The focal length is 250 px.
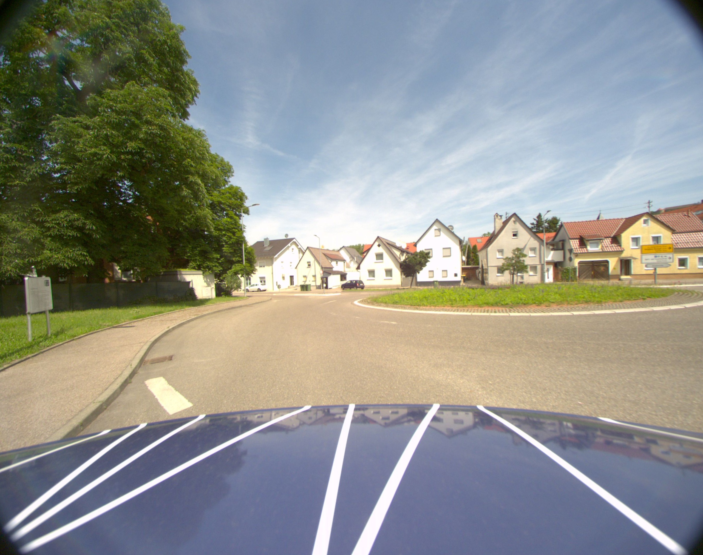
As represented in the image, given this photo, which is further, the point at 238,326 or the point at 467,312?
the point at 238,326

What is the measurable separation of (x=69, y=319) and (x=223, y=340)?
24.6 feet

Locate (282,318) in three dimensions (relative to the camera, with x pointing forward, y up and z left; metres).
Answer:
(10.72, -1.77, 2.97)

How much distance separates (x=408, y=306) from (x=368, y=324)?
3.47 metres

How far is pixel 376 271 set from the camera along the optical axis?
37.2m

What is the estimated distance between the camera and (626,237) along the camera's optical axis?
28443 mm

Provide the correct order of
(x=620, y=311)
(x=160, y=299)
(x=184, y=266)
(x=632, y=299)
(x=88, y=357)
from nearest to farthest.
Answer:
(x=88, y=357)
(x=620, y=311)
(x=632, y=299)
(x=160, y=299)
(x=184, y=266)

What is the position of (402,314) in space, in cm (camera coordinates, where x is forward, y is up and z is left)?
(927, -136, -191)

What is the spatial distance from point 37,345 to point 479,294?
1500cm

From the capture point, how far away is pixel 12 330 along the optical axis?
8.17 metres

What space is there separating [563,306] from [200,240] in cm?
2442

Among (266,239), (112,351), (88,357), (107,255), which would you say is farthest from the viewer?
(266,239)

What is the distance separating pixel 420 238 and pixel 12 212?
33855 mm

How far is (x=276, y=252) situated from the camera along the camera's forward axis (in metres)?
44.3

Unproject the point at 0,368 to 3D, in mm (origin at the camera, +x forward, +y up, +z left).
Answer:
(4819, -1760, 6746)

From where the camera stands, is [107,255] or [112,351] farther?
[107,255]

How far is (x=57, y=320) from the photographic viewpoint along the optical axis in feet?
33.1

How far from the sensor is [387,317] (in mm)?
8683

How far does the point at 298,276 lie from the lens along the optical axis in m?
42.8

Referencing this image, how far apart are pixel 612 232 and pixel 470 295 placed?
3231cm

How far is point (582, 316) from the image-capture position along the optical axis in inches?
265

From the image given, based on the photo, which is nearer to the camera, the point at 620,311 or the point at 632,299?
the point at 620,311

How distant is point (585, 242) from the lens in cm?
2988
